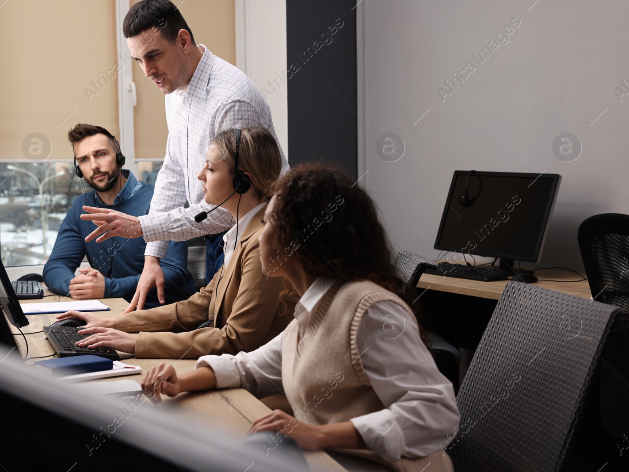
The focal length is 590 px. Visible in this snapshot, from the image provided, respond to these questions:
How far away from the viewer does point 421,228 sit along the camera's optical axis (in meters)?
3.43

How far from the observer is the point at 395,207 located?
3.63 meters

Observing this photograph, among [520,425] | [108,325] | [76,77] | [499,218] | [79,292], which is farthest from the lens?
[76,77]

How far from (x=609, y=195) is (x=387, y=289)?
1801 millimetres

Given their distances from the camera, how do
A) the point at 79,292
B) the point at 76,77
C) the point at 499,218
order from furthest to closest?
1. the point at 76,77
2. the point at 499,218
3. the point at 79,292

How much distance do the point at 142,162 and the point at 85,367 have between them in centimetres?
267

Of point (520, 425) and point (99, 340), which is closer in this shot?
point (520, 425)

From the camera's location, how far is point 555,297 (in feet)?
3.64

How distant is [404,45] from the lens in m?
3.51

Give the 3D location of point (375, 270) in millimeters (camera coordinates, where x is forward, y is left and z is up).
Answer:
(1110, -114, -65)

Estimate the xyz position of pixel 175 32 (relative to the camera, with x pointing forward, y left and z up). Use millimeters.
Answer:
(2183, 518, 758)

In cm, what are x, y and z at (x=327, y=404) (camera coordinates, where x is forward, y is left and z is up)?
(104, -2, -30)

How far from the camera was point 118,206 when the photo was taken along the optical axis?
2.72m

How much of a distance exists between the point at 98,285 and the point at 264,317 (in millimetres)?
1065

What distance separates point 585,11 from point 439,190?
1127mm

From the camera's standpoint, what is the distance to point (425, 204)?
134 inches

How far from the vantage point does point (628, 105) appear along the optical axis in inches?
95.1

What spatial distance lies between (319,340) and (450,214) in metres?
2.03

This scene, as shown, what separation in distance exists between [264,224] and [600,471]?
154 cm

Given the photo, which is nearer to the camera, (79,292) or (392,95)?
(79,292)

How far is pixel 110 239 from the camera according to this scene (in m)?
2.69

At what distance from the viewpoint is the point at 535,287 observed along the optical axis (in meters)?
1.17
